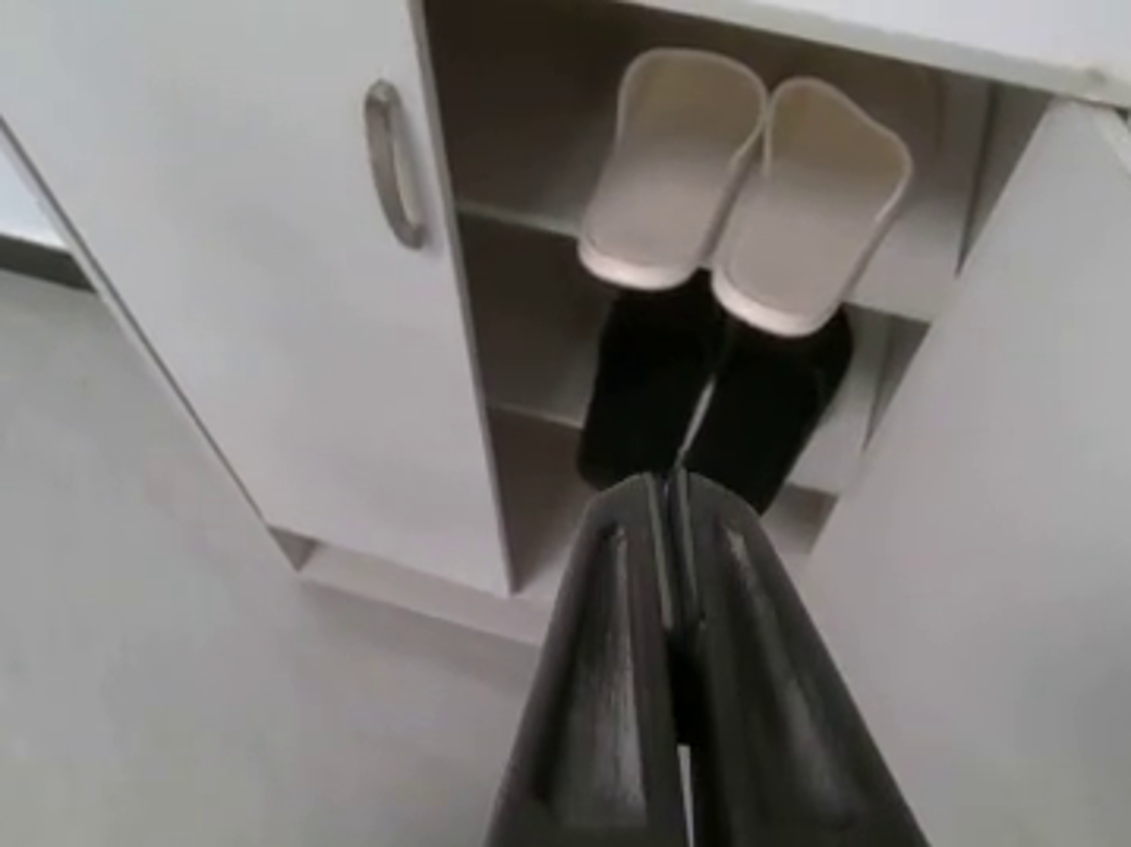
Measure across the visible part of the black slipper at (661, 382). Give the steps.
Real span ≈ 8.7 cm
Endpoints: (598, 370), (700, 390)
Apparent span = √((700 − 598)² + (390 − 370)²) = 104 px
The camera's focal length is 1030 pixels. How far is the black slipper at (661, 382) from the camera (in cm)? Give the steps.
Distance = focal length × real span ÷ apparent span = 1030 × 8.7 ÷ 104 = 86.2 cm
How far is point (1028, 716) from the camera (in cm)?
55.7
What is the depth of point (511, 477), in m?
1.107
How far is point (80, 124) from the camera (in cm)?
56.2
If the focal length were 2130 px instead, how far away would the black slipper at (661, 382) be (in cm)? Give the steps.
Distance = focal length × real span ÷ apparent span = 2130 × 8.7 ÷ 104 = 178.2 cm
